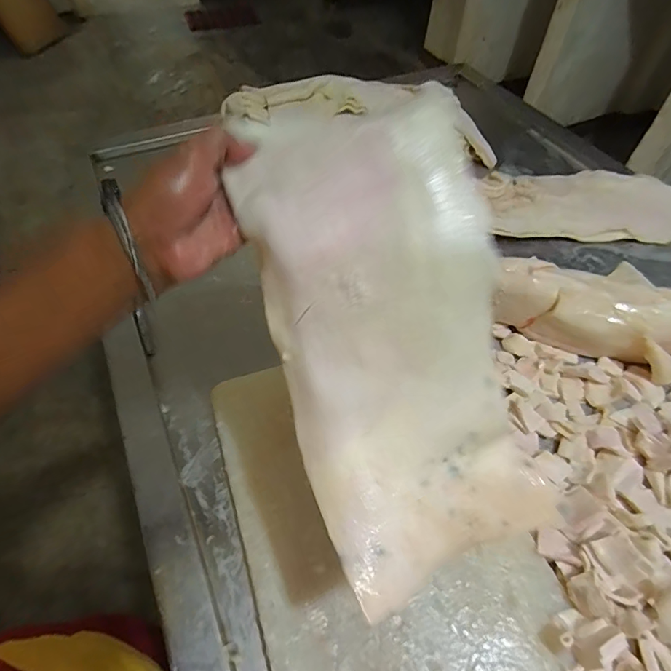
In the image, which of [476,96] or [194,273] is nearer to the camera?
[194,273]

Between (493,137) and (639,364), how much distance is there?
789 millimetres

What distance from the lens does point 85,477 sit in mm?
1197

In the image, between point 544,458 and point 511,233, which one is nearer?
point 544,458

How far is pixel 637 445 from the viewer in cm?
50.4

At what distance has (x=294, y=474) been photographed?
1.594 ft

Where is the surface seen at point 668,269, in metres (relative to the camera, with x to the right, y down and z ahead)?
(0.566, -0.112, 0.716)

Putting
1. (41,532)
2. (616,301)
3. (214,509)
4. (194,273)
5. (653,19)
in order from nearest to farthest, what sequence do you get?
(194,273) < (214,509) < (616,301) < (41,532) < (653,19)

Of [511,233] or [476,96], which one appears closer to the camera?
[511,233]

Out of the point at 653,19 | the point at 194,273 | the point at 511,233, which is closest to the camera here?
the point at 194,273

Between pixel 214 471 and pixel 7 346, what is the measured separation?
299 millimetres

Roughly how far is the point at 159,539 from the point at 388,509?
29.5 centimetres

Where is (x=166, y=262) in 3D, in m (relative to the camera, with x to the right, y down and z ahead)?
(-0.112, -0.048, 0.279)

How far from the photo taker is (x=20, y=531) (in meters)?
1.10

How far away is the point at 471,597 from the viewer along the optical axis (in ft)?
1.39

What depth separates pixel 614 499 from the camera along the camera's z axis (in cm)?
45.6

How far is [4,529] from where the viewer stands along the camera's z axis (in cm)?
108.3

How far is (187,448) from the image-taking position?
1.748 feet

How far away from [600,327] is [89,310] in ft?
1.94

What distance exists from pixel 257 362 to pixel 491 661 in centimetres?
46.1

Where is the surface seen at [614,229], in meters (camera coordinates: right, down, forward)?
(0.499, -0.189, 0.753)

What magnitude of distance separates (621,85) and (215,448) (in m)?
2.56

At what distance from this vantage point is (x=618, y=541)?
0.41 meters
